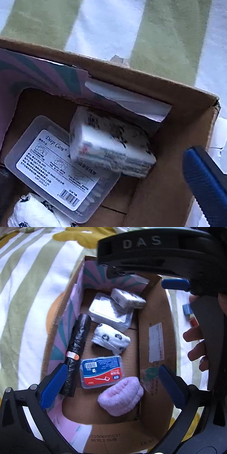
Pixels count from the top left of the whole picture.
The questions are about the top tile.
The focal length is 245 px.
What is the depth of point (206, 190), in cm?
8.4
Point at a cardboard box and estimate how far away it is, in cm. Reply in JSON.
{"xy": [174, 190], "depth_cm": 12.8}
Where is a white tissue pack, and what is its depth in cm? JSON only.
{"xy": [110, 146], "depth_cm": 16.7}
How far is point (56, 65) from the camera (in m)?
0.153
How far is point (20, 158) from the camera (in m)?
0.192
